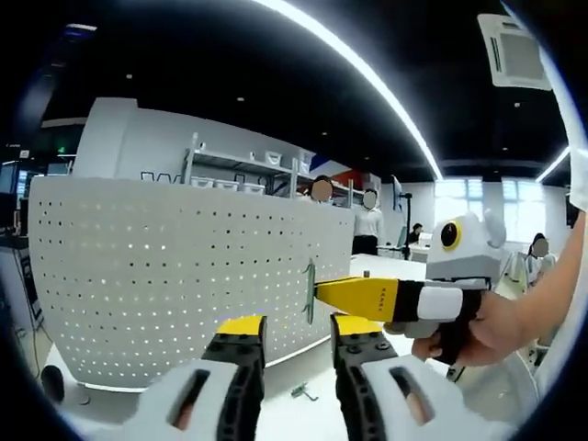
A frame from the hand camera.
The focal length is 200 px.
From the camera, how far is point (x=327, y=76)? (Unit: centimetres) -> 182.0 centimetres, roughly.
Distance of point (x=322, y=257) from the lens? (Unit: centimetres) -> About 44.0 centimetres from the camera.
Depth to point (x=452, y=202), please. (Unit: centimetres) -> 427.3 centimetres or so.
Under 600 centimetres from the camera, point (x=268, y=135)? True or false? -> True.
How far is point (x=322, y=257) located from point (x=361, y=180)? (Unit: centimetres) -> Estimated: 518.9 centimetres.
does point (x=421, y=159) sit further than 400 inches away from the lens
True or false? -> False.
